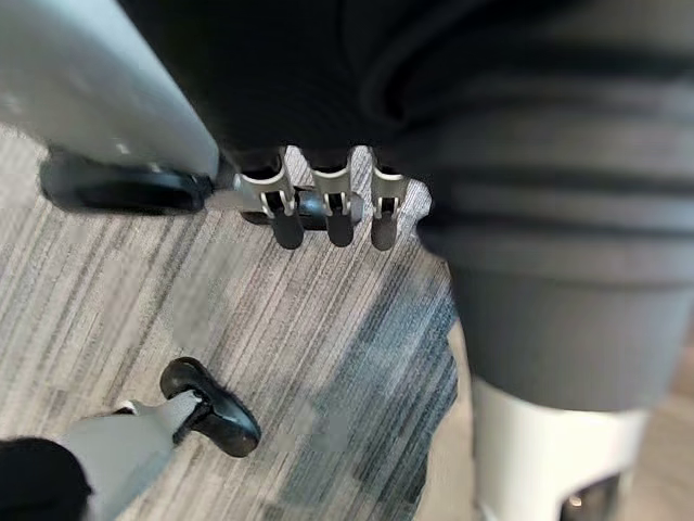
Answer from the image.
1. Which is the far one, the spot at x=515, y=500 or the spot at x=85, y=74? Reply in plain English.
Of the spot at x=515, y=500 and the spot at x=85, y=74, the one farther from the camera is the spot at x=85, y=74.
2. Which is the far one, the spot at x=159, y=452 or the spot at x=301, y=310? Reply in plain English.
Of the spot at x=159, y=452 and the spot at x=301, y=310, the one farther from the camera is the spot at x=301, y=310.
3. Which is the far one, the spot at x=226, y=17 or the spot at x=291, y=421? Reply in plain English.
Of the spot at x=226, y=17 and the spot at x=291, y=421, the one farther from the camera is the spot at x=291, y=421.
4. distance camera the spot at x=490, y=353
(in cm) Reply in plain English.
In this image, the depth of the spot at x=490, y=353 is roughly 6.9 cm.
5. If I drew a straight line from the spot at x=301, y=310 to the spot at x=291, y=421, how long would it be? (in cm) Reply in plain English.
The distance of the spot at x=301, y=310 from the spot at x=291, y=421 is about 18.6 cm.
6. Report the point-to-point distance between the spot at x=159, y=452 and the spot at x=515, y=500. (in cm) Reply in plain English.
The spot at x=515, y=500 lies at a distance from the spot at x=159, y=452 of about 38.7 cm.
